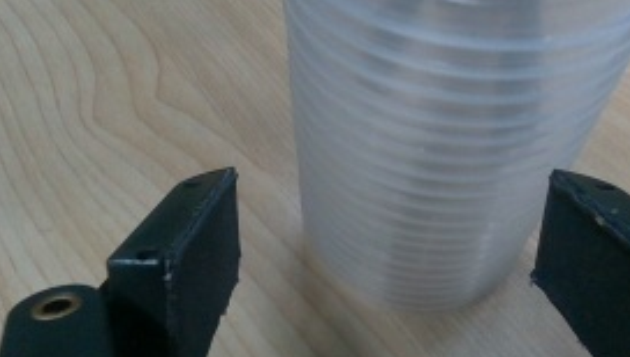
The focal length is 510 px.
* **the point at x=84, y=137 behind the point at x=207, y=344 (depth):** 4.2 inches
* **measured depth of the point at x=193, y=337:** 3.1 inches
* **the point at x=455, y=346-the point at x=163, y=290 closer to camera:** the point at x=163, y=290
